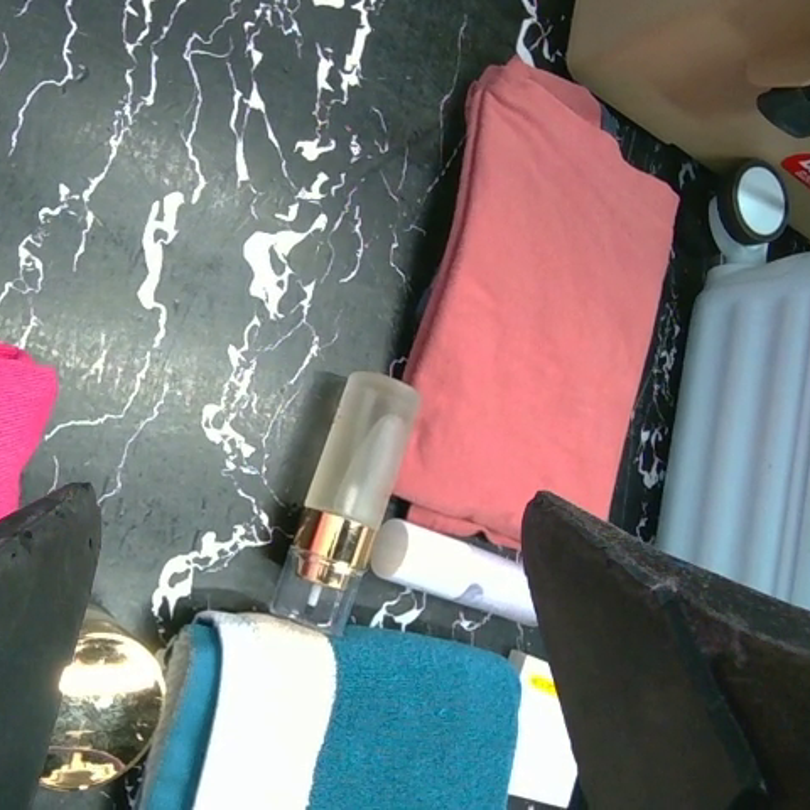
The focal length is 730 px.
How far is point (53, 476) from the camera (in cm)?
28.9
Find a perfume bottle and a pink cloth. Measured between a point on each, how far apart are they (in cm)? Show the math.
Perfume bottle: at (345, 505), depth ≈ 32.5 cm
Pink cloth: at (539, 324), depth ≈ 40.3 cm
Gap in the image plane ≈ 14.2 cm
Depth gap = 40.3 - 32.5 = 7.8 cm
Total distance = √(gap in the image plane² + depth gap²) = √(14.2² + 7.8²) = 16.2 cm
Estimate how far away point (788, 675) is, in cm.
6.5
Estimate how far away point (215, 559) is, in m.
0.327
